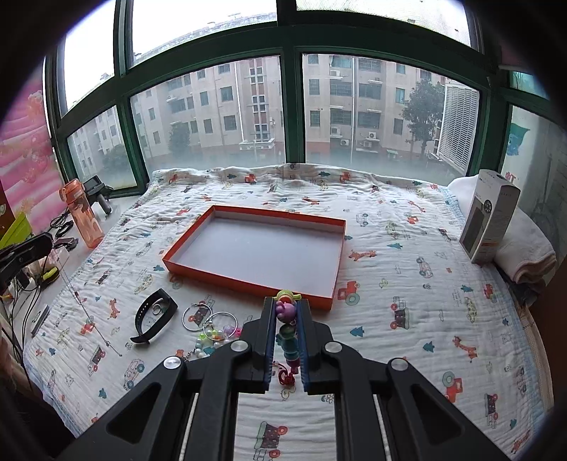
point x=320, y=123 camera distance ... 54 cm
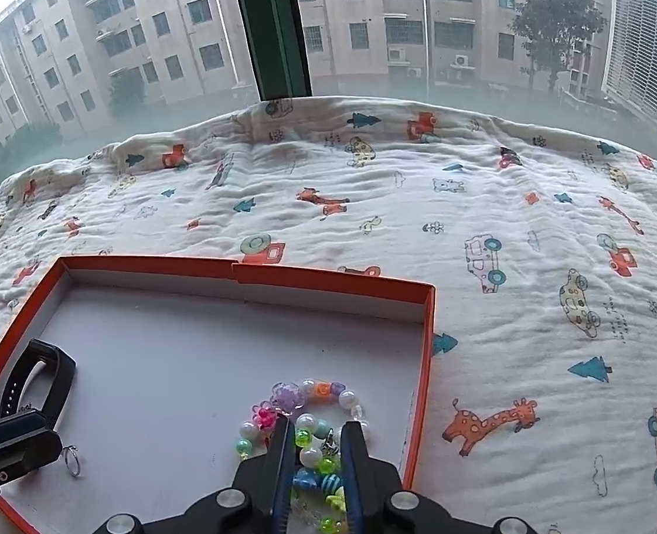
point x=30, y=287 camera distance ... 28 cm
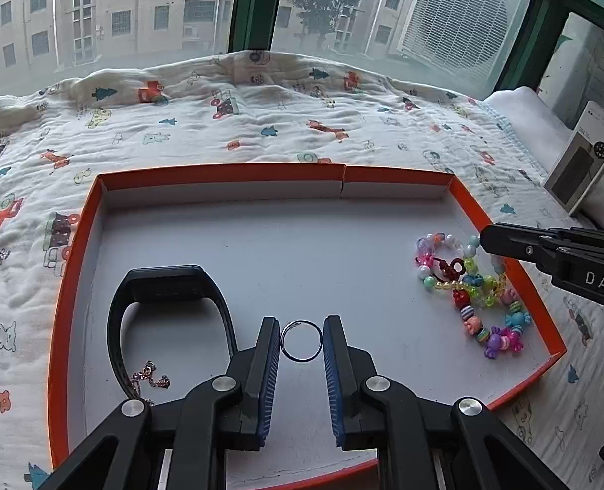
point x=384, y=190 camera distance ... 25 cm
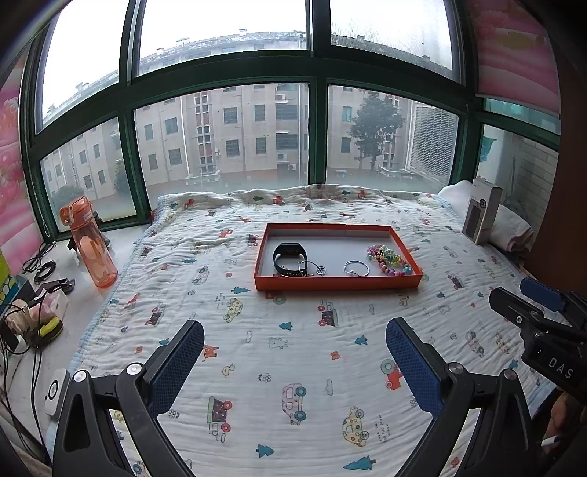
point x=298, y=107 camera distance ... 57 cm
